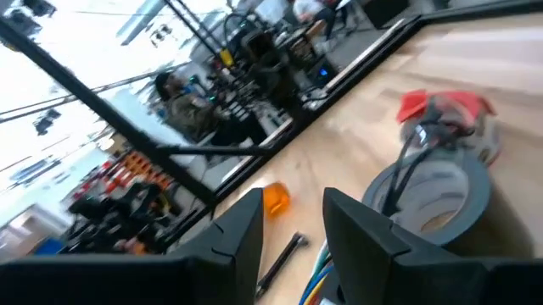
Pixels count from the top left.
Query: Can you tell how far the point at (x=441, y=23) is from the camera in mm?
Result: 586 mm.
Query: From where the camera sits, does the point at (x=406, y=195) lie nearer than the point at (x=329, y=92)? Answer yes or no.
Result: Yes.
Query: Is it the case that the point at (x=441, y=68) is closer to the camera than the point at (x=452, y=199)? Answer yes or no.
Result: No.
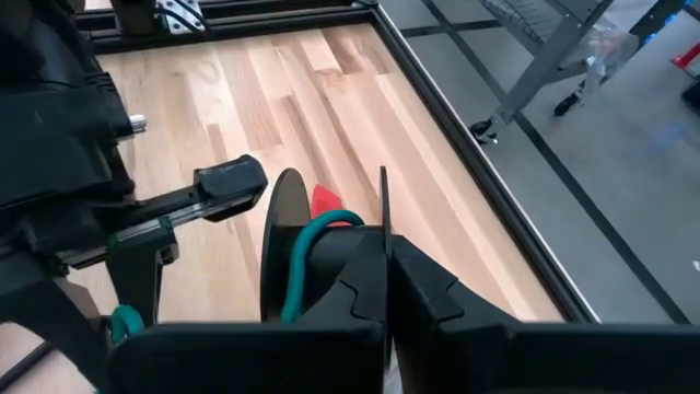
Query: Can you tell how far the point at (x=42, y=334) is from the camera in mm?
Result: 141 mm.
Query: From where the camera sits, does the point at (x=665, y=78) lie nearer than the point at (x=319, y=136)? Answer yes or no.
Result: No.
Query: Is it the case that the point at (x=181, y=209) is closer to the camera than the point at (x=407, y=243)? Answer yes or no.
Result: No.
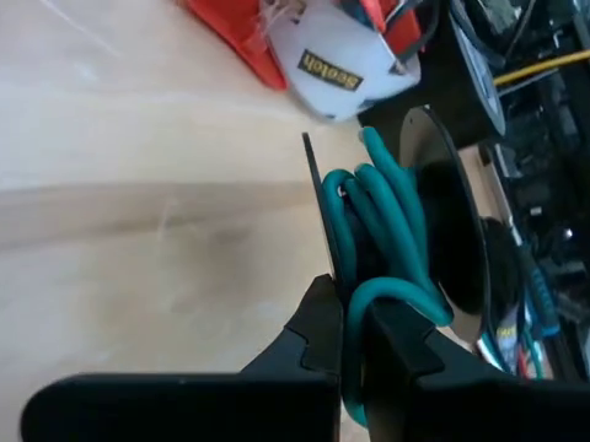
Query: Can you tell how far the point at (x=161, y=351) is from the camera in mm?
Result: 115 mm.
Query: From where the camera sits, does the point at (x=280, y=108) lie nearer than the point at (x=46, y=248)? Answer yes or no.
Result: No.
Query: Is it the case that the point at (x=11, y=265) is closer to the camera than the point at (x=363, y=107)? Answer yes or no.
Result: Yes.
